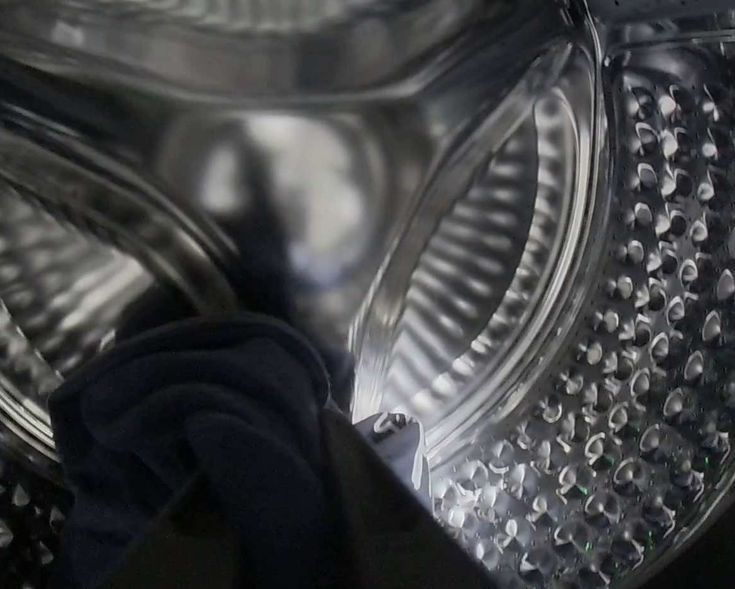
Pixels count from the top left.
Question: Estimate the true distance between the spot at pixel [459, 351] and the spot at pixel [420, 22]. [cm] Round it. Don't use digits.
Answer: twenty-three centimetres

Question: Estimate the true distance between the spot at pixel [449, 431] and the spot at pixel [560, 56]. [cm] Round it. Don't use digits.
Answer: twenty-nine centimetres

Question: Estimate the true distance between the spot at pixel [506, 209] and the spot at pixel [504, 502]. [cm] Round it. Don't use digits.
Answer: twenty-two centimetres

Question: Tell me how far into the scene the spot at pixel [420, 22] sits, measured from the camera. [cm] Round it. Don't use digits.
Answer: thirteen centimetres

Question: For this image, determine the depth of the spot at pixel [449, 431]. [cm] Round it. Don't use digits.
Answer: twenty-eight centimetres

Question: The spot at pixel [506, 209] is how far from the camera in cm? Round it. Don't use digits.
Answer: twenty-three centimetres

